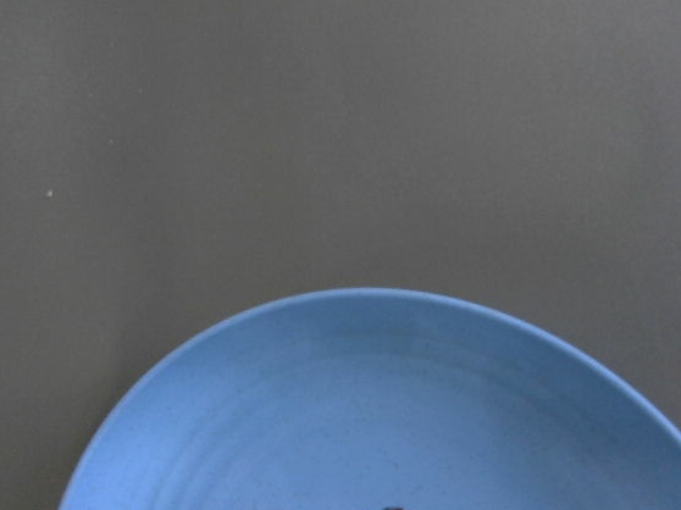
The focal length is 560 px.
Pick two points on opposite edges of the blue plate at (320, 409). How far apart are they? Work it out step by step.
True size ≈ 17.2 cm
Opposite edges: (101, 425), (671, 425)
Size in the image = 671 − 101 = 570 px
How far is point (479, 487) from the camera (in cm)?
18.4
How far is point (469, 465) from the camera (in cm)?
18.6
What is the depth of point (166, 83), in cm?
22.9
